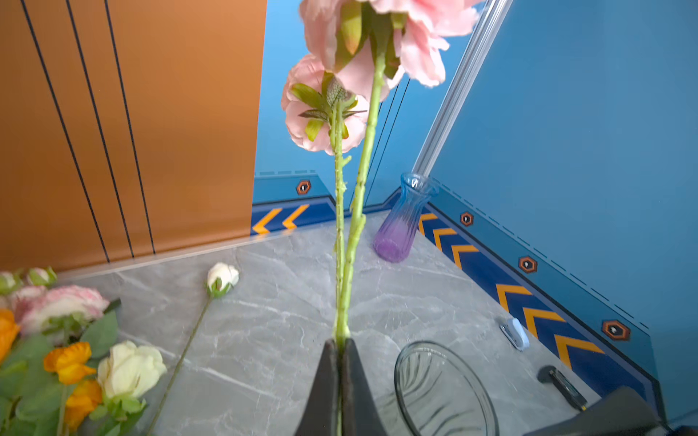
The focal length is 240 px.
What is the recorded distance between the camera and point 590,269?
0.57 meters

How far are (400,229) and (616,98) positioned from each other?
1.688ft

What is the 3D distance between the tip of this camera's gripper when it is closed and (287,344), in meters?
0.40

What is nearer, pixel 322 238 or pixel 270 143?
pixel 270 143

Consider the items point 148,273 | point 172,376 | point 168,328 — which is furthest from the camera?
point 148,273

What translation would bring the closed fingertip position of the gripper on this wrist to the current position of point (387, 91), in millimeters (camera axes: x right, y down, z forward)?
(18, -96, 2)

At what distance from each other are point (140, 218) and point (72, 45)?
0.27 m

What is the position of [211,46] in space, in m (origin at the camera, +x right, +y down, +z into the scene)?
(-0.207, -0.251, 0.390)

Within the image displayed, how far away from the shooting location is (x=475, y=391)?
0.24m

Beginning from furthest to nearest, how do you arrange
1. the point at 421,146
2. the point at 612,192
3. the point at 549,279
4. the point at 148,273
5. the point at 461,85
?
1. the point at 421,146
2. the point at 461,85
3. the point at 549,279
4. the point at 612,192
5. the point at 148,273

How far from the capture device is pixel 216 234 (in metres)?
0.59

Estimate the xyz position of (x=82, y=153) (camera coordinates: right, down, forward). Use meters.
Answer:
(-0.398, -0.087, 0.374)

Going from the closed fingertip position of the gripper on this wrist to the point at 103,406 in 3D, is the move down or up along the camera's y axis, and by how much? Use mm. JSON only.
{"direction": "down", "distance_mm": 162}

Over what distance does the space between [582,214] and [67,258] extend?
1075 mm

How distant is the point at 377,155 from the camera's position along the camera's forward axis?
75.6 centimetres

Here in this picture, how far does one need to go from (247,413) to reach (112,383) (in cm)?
16.9

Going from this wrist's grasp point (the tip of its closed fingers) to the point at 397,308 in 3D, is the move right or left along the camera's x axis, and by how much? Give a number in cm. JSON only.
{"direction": "right", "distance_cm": 12.9}

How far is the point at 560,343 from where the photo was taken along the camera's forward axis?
63.4 centimetres

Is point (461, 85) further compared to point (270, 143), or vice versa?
point (461, 85)

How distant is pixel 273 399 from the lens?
37.1 centimetres

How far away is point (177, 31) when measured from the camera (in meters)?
0.36

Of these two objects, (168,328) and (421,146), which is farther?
(421,146)

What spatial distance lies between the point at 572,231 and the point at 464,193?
0.28 metres

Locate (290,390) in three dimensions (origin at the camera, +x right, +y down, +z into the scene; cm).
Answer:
(-8.1, 26.1, 38.6)

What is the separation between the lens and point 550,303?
64.2cm

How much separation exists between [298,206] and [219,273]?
28.1 cm

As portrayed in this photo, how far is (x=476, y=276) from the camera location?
795 mm
